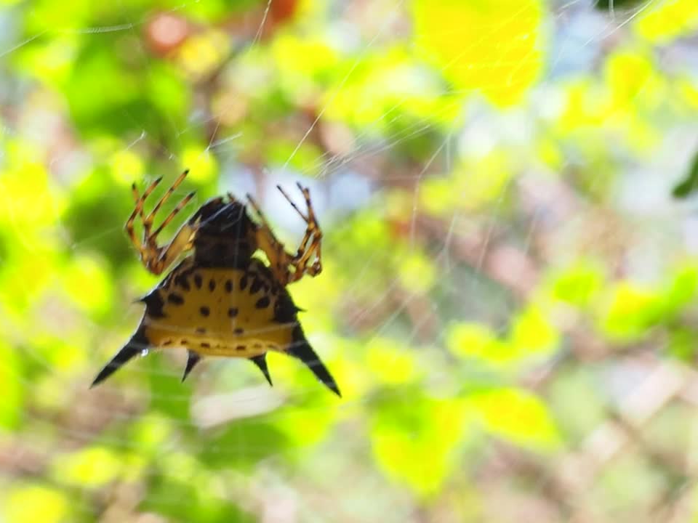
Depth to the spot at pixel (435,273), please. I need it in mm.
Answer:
427 mm.
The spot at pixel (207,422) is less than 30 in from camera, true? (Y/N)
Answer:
Y.
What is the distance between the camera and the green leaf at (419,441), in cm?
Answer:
37.8 cm.
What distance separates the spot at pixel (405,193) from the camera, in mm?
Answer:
413 mm.
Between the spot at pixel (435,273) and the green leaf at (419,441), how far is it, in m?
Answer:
0.076 m.
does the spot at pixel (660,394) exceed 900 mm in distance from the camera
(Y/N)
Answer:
N.
